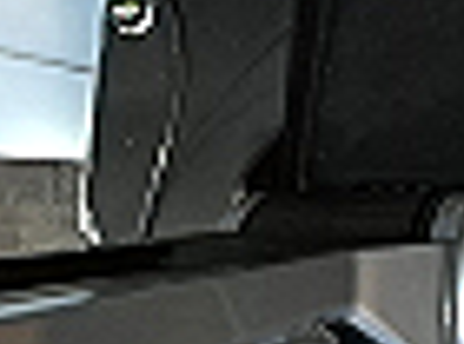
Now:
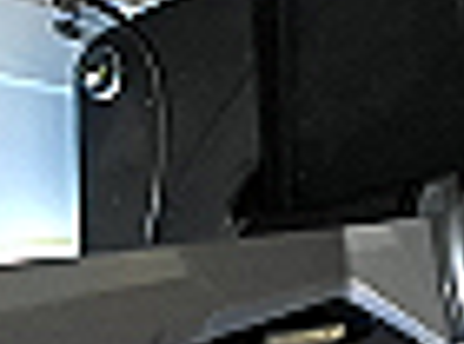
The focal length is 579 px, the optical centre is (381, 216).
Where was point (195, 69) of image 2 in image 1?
[230, 23]
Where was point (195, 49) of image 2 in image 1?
[234, 2]
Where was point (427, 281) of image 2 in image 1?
[428, 309]
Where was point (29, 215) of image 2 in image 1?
[40, 135]
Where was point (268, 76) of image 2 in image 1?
[304, 45]
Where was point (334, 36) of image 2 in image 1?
[378, 16]
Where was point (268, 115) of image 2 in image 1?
[297, 86]
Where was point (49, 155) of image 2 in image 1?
[69, 77]
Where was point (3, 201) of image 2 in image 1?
[15, 118]
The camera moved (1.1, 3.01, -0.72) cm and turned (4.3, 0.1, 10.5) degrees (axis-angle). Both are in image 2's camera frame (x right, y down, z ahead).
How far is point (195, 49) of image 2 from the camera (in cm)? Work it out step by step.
Same point in image 1: (234, 2)
Lens distortion: small
With the camera's turn undone = (234, 2) rotated by (-4.3, -0.1, -10.5) degrees = (204, 79)
Shift in y = 79 - 49 = 30 px
Pixels from centre = 79 - 216 = -137 px
Depth = (focal length * move down - pixels from centre * move ahead) / shift = (579 * 3.01 - (-137) * (-0.72)) / 30 = (1742.79 - 98.64) / 30 = 1644.15 / 30 = 54.8 cm
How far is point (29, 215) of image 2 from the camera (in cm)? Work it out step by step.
Same point in image 1: (40, 135)
Lens distortion: small
With the camera's turn undone = (40, 135) rotated by (-4.3, -0.1, -10.5) degrees = (35, 242)
Shift in y = 242 - 215 = 27 px
Pixels from centre = 242 - 216 = 26 px
Depth = (focal length * move down - pixels from centre * move ahead) / shift = (579 * 3.01 - 26 * (-0.72)) / 27 = (1742.79 - (-18.72)) / 27 = 1761.51 / 27 = 65.2 cm
